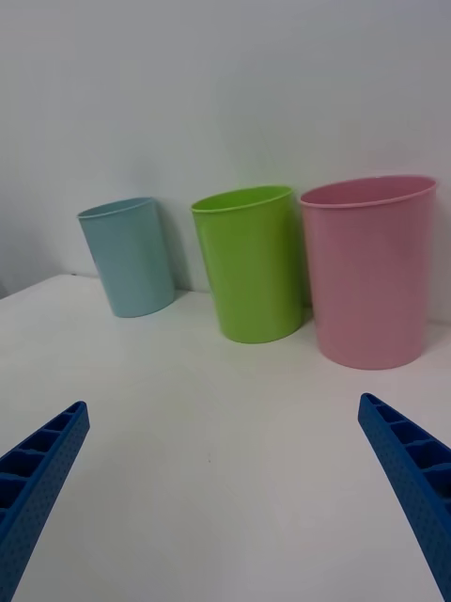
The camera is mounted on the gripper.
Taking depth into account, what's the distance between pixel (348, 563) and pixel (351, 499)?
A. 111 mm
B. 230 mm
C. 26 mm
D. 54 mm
D
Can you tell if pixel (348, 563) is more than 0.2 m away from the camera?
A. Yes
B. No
A
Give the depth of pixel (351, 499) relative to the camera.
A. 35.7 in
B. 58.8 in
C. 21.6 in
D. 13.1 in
D
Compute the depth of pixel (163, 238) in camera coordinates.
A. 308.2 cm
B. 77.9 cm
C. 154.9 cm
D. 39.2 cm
B
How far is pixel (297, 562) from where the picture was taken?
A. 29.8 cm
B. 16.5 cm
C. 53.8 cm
A
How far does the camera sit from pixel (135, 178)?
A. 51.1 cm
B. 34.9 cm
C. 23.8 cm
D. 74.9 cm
D
